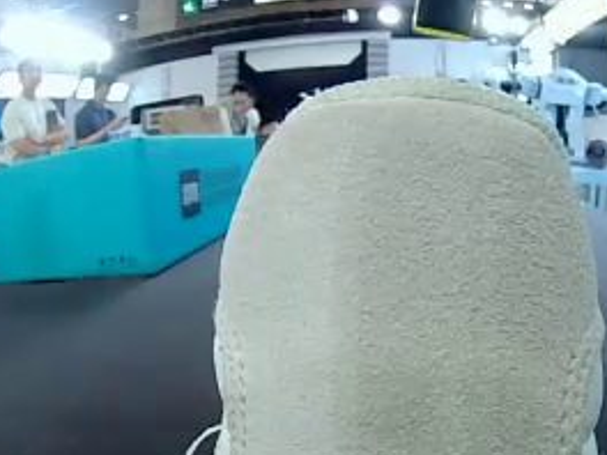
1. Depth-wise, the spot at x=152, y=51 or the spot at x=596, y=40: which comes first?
spot at x=596, y=40
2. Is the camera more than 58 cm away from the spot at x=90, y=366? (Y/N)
N
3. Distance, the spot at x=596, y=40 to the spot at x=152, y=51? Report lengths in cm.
551.7
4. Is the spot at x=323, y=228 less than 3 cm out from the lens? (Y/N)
N
